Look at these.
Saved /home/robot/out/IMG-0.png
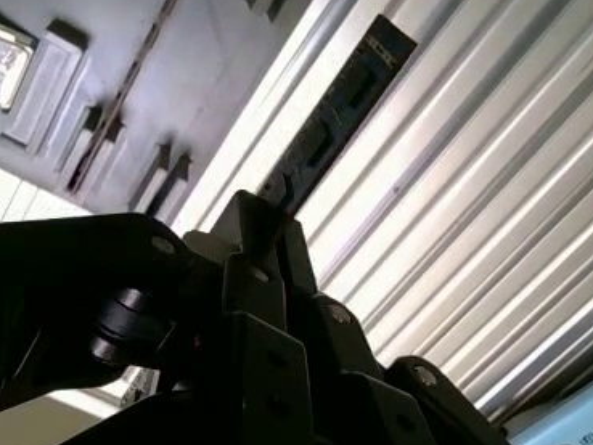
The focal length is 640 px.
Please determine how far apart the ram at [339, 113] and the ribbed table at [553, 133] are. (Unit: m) 0.210 m
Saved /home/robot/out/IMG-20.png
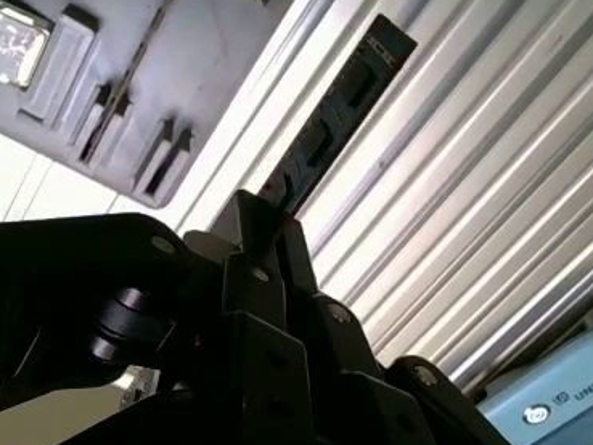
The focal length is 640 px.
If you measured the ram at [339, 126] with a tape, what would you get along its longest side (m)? 0.048 m
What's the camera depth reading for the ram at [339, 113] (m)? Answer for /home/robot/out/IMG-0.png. 0.140 m
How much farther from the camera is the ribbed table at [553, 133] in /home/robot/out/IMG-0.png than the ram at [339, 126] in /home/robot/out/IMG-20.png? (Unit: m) 0.161 m
